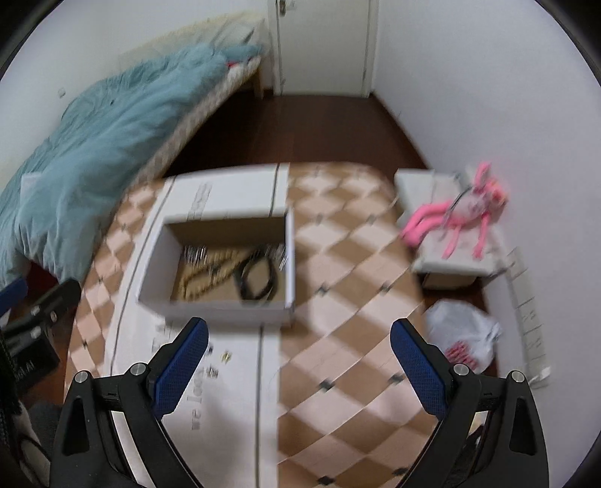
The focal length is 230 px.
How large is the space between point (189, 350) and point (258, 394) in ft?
0.59

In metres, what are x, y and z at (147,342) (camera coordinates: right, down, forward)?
(-0.205, 0.118, 0.249)

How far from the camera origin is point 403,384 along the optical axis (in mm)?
216

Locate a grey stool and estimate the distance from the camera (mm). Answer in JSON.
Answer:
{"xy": [447, 268], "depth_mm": 581}

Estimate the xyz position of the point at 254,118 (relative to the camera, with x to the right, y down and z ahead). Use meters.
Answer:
(-0.337, -1.046, 1.527)

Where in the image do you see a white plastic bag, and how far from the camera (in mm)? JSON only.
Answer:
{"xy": [462, 334], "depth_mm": 507}

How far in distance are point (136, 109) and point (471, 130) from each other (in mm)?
1189

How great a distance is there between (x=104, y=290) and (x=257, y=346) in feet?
0.95

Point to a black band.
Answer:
(257, 279)

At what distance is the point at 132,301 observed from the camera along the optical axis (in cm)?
28.0

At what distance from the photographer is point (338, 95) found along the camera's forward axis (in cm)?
184.5

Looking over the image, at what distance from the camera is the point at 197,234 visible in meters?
0.30

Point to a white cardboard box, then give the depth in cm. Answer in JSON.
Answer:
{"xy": [221, 309], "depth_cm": 22.0}

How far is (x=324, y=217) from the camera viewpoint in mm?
360

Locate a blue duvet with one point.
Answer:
[94, 142]

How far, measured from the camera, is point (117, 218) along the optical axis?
37.8 centimetres

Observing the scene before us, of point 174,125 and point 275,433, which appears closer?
point 275,433

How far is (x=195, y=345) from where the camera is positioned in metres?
0.09

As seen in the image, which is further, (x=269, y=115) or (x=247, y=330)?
(x=269, y=115)

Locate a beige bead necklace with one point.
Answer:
[203,275]

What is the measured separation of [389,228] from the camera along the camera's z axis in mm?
345

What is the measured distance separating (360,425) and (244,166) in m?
1.24

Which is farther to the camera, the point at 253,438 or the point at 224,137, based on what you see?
the point at 224,137
